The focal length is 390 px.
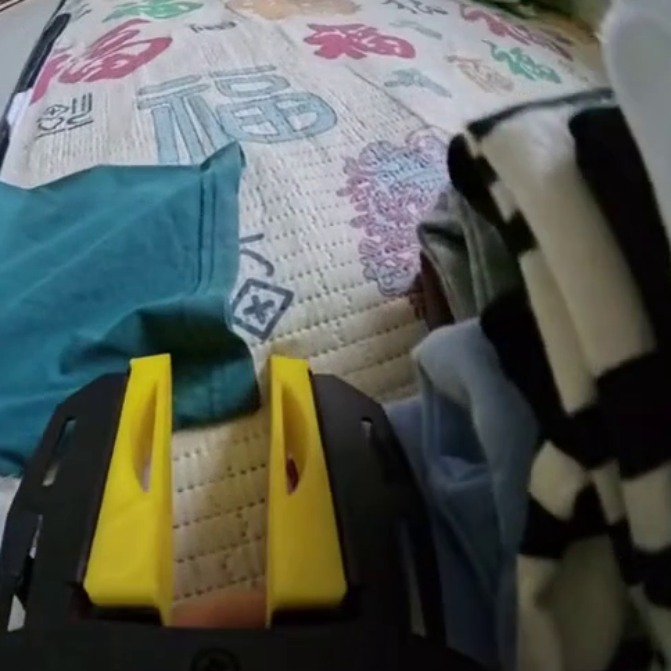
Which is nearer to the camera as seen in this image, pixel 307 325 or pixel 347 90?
pixel 307 325

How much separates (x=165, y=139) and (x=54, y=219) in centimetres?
13.3

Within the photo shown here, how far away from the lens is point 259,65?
41.4 centimetres

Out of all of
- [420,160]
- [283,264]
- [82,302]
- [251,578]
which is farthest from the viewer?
[420,160]

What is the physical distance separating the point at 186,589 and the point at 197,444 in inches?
3.09

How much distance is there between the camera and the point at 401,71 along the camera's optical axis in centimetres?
44.5

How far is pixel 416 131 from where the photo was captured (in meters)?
0.367

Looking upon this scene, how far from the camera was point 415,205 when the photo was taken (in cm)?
30.6

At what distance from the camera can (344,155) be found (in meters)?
0.329

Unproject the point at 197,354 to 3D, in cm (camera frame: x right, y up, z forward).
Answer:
(-7.5, -1.0, 20.4)

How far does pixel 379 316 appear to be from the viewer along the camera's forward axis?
24.9cm

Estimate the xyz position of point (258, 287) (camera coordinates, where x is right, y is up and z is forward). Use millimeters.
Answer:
(-48, 31, 245)

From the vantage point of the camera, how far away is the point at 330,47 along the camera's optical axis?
464 millimetres

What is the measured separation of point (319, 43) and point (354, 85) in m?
0.142

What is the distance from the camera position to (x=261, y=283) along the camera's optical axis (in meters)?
0.247

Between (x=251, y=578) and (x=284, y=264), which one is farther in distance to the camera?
(x=284, y=264)

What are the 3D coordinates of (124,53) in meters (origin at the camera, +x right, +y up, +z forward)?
(-0.270, 0.420, 0.427)

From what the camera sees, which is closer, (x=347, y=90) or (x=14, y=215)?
(x=14, y=215)

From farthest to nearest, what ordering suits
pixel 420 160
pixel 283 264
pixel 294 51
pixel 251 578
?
pixel 294 51 → pixel 420 160 → pixel 283 264 → pixel 251 578

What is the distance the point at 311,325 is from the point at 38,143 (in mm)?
353

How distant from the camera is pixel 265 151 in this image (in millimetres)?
319

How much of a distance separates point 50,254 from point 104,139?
163 millimetres

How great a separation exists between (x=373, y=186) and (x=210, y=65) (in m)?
0.288
